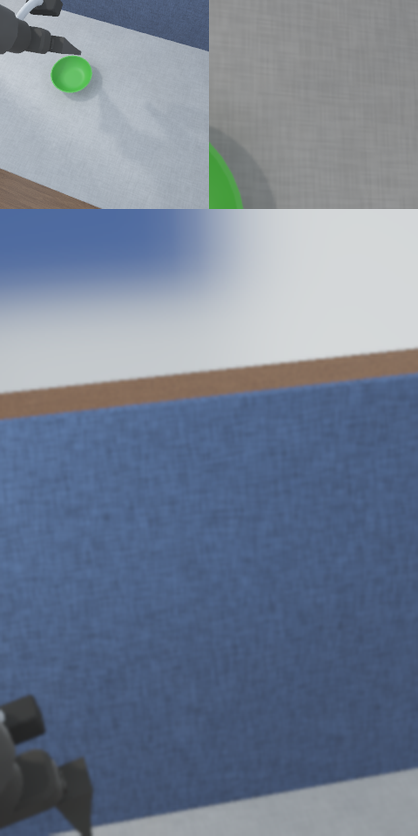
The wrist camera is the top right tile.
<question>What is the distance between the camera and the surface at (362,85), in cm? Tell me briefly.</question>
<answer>Close to 31.0cm.</answer>
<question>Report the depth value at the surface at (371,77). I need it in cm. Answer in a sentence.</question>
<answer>The surface at (371,77) sits about 31.4cm away.</answer>
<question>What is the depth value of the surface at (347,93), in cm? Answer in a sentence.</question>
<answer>It's 30.5cm away.</answer>
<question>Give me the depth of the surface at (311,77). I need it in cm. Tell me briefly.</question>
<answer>Approximately 29.7cm.</answer>
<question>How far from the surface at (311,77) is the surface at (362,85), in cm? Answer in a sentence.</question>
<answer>My estimate is 3.3cm.</answer>
